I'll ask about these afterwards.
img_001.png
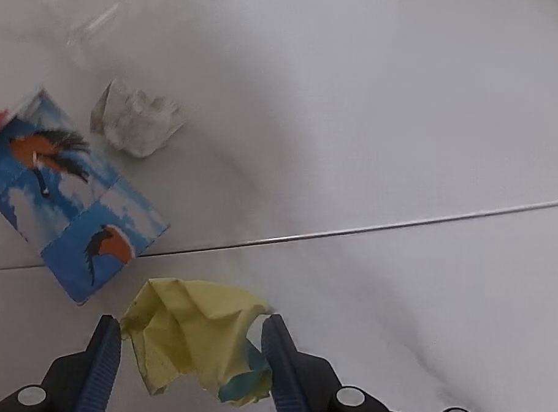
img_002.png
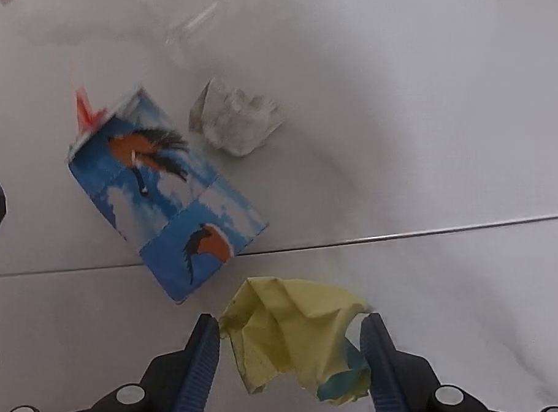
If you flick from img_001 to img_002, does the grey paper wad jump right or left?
right
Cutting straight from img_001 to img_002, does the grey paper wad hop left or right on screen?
right
